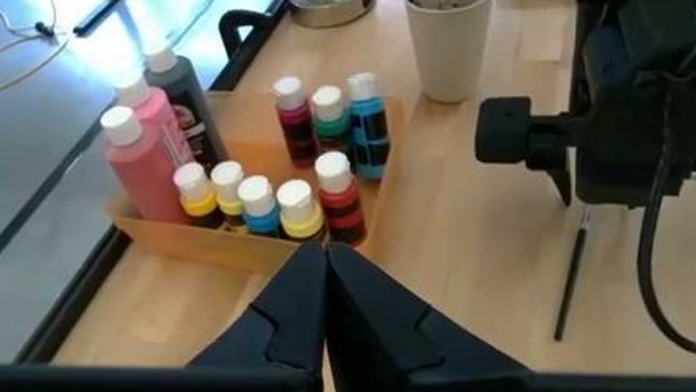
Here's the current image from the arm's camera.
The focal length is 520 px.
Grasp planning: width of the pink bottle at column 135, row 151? I'd say 4.7 cm.
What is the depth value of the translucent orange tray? The camera is 44.6 cm from the translucent orange tray.
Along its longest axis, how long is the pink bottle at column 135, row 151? around 11.8 cm
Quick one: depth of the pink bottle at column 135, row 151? It's 42.5 cm away.
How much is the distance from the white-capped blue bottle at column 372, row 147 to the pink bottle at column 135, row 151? It's about 21.7 cm.
